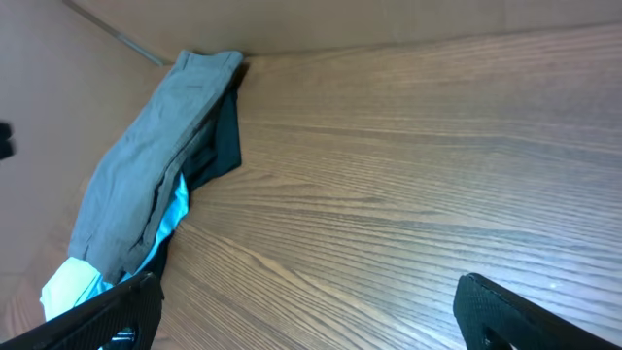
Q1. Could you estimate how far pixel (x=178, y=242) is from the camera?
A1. approx. 548 mm

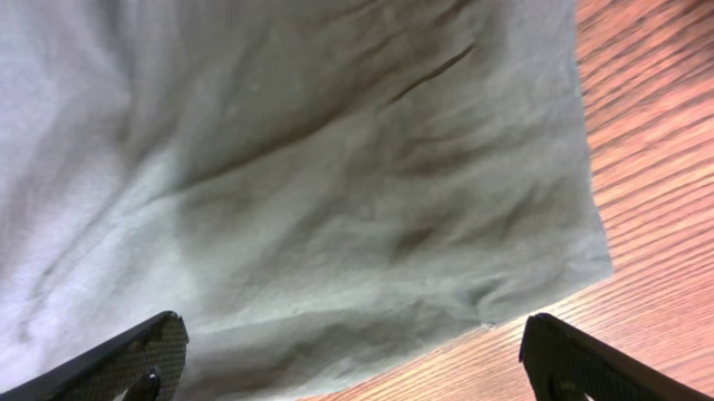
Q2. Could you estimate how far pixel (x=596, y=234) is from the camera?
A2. approx. 152 mm

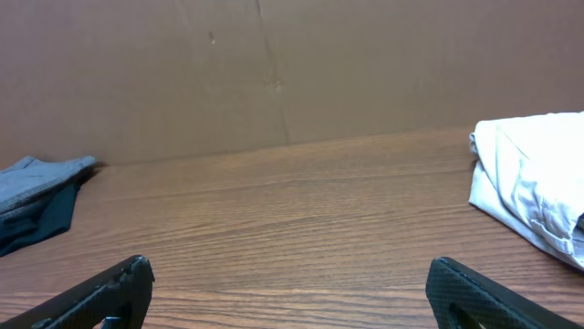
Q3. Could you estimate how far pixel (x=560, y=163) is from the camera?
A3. approx. 305 mm

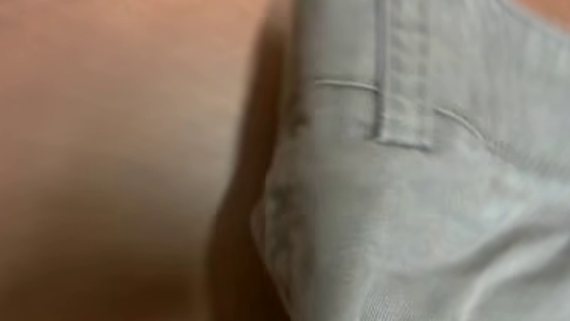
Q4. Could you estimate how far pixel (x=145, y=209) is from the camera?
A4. approx. 137 mm

